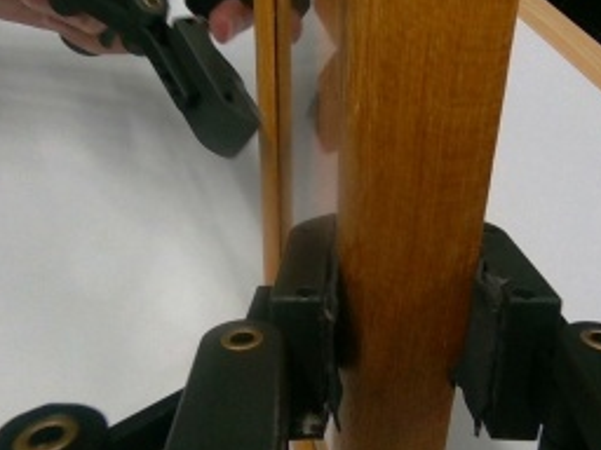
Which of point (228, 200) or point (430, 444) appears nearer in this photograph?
point (430, 444)

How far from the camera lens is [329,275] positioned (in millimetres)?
84

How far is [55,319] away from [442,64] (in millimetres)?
208

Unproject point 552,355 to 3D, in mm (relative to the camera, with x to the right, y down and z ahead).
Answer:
(36, 19, 70)

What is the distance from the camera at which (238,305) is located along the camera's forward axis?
23.4cm

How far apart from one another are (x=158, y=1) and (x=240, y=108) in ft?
0.15

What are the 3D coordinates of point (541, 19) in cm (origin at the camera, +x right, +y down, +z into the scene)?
(23.2, -19.8, 47.7)

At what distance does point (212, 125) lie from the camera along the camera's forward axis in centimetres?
16.8

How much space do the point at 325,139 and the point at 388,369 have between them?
0.04 meters

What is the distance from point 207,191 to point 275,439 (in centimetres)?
23.2

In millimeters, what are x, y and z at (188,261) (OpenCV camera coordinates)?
(-52, 17, 247)

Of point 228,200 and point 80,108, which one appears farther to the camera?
point 80,108

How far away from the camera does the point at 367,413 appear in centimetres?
9.0

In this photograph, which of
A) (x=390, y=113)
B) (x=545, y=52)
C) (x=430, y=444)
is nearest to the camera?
(x=390, y=113)

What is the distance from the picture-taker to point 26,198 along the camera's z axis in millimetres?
262

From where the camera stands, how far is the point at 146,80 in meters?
0.33

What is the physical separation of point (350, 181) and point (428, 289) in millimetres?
22

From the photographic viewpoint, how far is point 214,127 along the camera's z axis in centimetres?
16.9

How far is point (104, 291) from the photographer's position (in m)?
0.23

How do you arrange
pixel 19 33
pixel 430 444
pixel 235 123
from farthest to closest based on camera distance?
pixel 19 33 > pixel 235 123 > pixel 430 444

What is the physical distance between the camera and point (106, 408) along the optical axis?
0.20 metres

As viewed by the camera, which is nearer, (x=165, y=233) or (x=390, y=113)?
(x=390, y=113)

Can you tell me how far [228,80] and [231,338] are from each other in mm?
114
